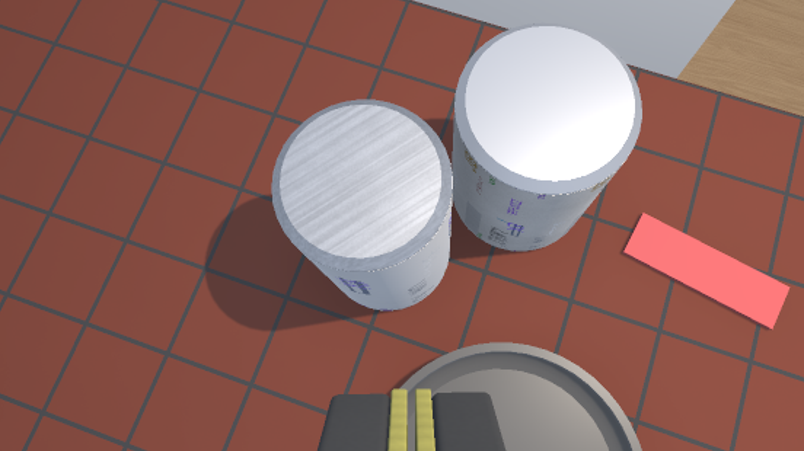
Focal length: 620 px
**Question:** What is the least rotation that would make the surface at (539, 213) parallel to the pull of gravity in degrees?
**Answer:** 0°.

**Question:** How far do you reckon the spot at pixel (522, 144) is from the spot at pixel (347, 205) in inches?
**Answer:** 2.8in.

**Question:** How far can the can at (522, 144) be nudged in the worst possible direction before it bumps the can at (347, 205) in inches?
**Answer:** 0.4in.

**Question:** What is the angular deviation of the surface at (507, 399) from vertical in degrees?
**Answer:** 90°.

